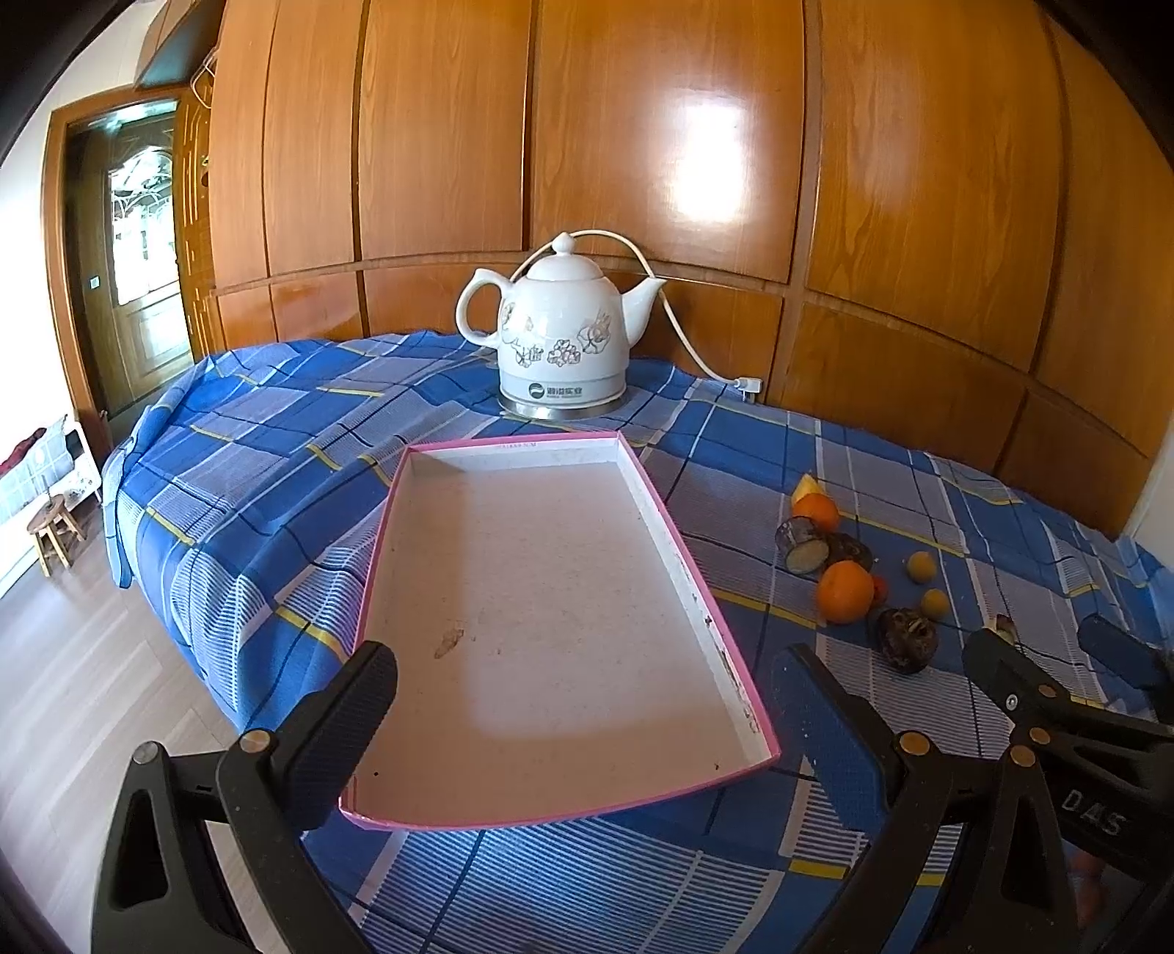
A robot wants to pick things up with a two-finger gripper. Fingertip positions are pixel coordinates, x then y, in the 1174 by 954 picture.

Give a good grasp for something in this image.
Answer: [[802, 580], [875, 628]]

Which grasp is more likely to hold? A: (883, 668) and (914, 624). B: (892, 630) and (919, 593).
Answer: A

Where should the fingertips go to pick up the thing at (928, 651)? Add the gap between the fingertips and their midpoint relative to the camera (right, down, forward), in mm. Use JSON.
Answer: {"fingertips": [[895, 600], [900, 695]], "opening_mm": 87, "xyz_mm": [209, 87, 237]}

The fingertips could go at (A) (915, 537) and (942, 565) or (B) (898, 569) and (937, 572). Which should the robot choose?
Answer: B

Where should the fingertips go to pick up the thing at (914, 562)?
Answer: [[904, 556], [933, 587]]

